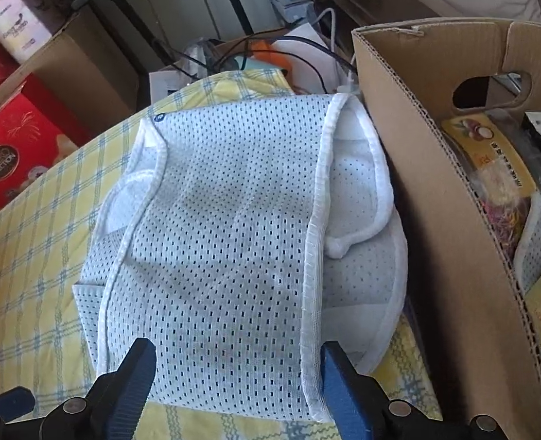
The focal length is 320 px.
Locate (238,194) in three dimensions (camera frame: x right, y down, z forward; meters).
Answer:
(-0.018, -0.014, 0.174)

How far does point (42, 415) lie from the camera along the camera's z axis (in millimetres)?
143

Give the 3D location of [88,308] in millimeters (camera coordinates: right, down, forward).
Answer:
(-104, 49, 155)

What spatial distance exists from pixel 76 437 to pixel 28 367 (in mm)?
183

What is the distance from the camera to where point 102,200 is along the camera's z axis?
9.07 inches

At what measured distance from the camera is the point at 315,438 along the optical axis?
111 mm

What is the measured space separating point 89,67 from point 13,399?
58.5 centimetres

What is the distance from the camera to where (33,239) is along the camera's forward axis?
239 millimetres

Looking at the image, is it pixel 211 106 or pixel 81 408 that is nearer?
pixel 81 408

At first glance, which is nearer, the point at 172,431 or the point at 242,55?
the point at 172,431

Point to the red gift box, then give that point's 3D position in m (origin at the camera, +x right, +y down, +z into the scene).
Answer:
(6,159), at (-0.506, -0.140, 0.455)

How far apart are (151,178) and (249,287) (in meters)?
0.12

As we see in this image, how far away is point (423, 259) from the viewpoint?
0.15 metres

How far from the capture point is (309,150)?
0.614 ft

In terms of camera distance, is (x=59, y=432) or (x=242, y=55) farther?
(x=242, y=55)

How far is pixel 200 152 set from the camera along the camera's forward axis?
20.7 centimetres

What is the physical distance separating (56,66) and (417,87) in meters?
0.60

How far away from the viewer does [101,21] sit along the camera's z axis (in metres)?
0.60
